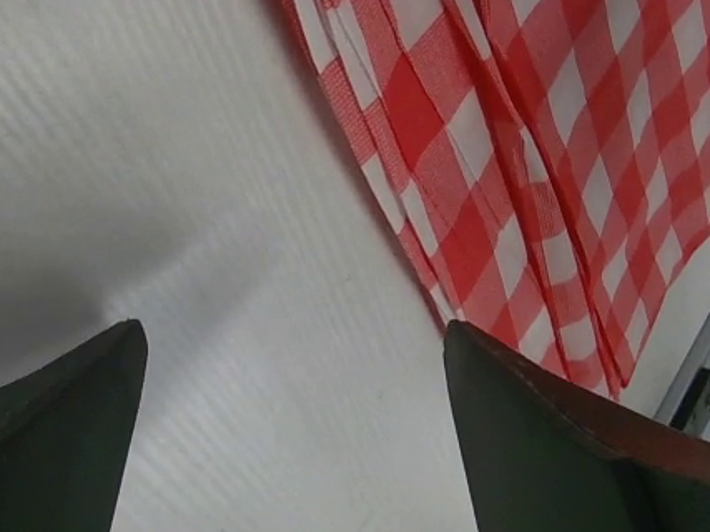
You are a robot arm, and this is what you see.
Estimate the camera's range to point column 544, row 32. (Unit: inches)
10.1 in
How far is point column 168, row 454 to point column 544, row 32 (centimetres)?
20.5 cm
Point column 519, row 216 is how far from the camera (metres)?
0.278 m
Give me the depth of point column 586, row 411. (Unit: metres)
0.094 m
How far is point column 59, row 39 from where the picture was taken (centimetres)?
12.2 cm
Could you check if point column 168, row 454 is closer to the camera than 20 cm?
yes
